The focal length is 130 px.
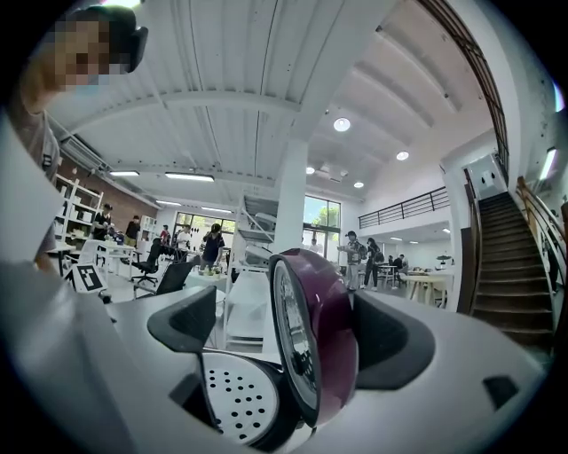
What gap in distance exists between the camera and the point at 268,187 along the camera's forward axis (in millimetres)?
3221

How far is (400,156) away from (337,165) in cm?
312.9

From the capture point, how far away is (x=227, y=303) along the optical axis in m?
1.302

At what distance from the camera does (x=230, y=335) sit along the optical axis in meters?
1.281

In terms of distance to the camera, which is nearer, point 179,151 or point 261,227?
point 261,227

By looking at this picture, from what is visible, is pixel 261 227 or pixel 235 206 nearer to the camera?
pixel 261 227

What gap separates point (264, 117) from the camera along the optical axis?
5.055ft

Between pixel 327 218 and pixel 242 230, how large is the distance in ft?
21.944

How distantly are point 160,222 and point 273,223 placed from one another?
21.215 feet

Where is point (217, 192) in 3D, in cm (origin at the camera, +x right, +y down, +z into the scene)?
(-224.2, -108.6, 424.8)

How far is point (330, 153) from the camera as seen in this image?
19.575 ft

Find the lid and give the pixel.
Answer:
[323, 336]

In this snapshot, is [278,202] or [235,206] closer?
[278,202]

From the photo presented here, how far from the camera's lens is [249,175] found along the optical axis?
308.5 centimetres

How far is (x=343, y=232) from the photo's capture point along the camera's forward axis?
23.818 ft

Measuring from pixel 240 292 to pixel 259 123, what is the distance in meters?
2.442

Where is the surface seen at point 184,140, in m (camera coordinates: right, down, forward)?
(-1.842, -1.561, 1.903)

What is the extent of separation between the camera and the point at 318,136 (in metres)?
5.073
